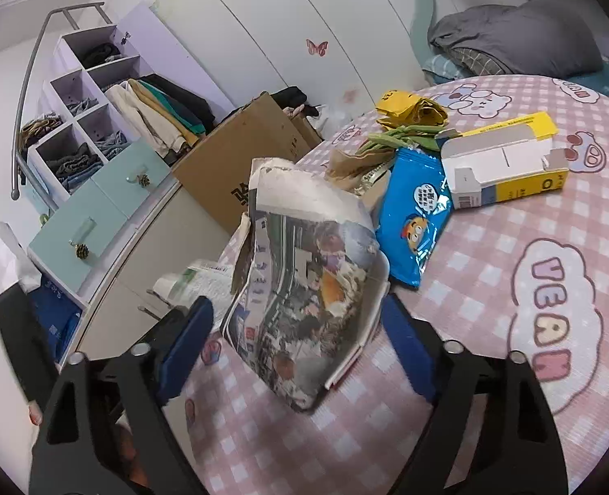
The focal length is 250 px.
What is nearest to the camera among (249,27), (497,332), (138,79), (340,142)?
(497,332)

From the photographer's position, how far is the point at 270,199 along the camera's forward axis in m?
0.155

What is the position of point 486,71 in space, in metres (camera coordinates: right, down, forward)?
(0.673, -0.616, 0.558)

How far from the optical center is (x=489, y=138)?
111 millimetres

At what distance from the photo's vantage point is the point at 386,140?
0.554ft

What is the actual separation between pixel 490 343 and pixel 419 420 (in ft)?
0.160

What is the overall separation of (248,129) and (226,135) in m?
0.082

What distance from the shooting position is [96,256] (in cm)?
63.3

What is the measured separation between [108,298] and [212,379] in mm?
627

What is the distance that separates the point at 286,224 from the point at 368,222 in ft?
0.154

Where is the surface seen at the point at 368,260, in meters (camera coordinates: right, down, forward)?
(0.030, 0.007, 0.118)

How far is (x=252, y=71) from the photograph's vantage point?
1157mm

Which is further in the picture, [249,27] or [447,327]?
[249,27]

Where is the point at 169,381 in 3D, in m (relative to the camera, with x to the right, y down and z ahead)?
(-0.042, 0.044, 0.063)

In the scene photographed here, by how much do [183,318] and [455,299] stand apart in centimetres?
13.3

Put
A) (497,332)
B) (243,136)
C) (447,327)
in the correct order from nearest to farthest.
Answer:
1. (497,332)
2. (447,327)
3. (243,136)

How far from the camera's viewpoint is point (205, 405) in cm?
16.1

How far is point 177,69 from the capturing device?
1062 millimetres

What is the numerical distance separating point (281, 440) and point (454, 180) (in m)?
0.187

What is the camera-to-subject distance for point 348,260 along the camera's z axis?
0.388 feet

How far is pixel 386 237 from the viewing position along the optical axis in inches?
5.70

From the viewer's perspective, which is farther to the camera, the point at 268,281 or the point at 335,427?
the point at 268,281

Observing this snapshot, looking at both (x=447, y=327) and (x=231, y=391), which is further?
(x=231, y=391)
